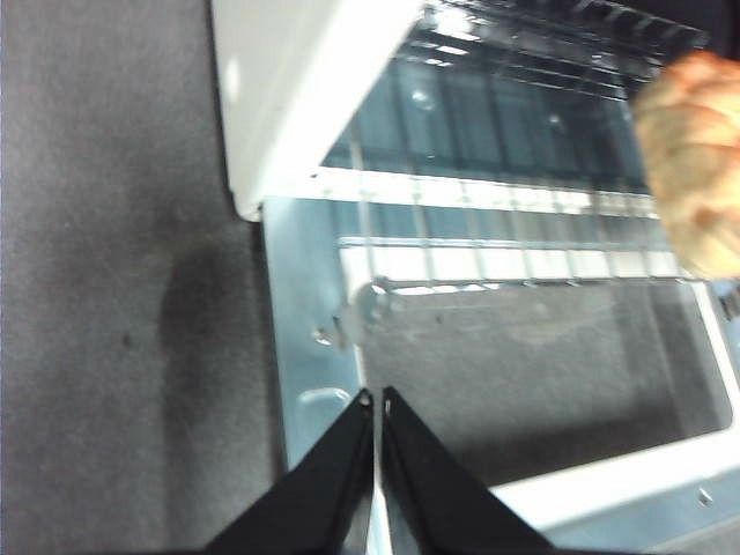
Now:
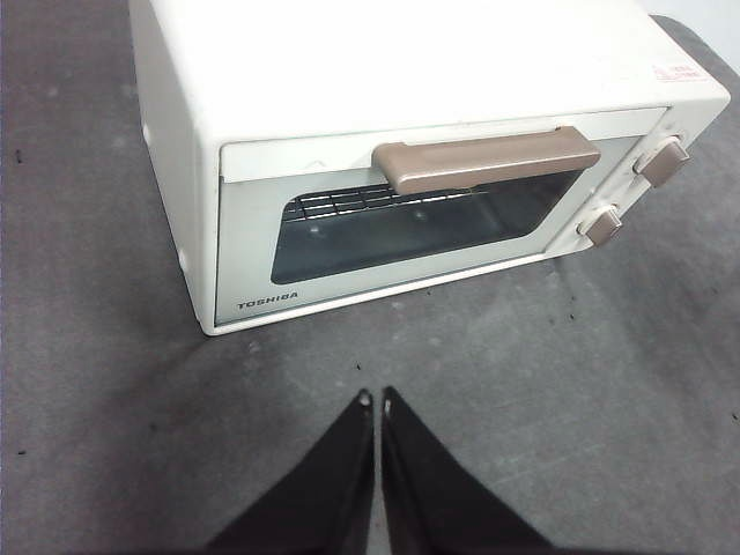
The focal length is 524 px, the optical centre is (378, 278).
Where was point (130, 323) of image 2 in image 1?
[117, 161]
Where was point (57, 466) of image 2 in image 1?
out of view
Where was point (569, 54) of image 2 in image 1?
out of view
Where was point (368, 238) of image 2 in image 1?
[487, 132]
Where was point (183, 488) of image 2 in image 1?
[159, 448]
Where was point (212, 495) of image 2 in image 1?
[202, 467]
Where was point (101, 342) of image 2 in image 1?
[64, 181]
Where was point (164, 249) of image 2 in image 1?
[190, 59]
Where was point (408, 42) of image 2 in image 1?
out of view
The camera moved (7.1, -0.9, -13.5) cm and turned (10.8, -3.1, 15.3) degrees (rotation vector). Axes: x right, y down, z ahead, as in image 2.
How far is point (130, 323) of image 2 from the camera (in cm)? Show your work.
Same point in image 1: (117, 161)
Lens distortion: small
With the camera's turn undone = (117, 161) rotated by (-10.8, 3.1, -15.3) degrees = (146, 328)
Disparity in x = 146 − 130 = 16 px
Pixels from centre = 146 − 378 = -232 px
Depth = (focal length × move right − pixels from centre × move ahead) / disparity = (524 × 7.1 − (-232) × (-13.5)) / 16 = (3720.4 − 3132) / 16 = 588.4 / 16 = 36.8 cm
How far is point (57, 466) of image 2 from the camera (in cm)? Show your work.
Same point in image 1: out of view, so can't triangulate
Depth by eye ≈ 31.2 cm
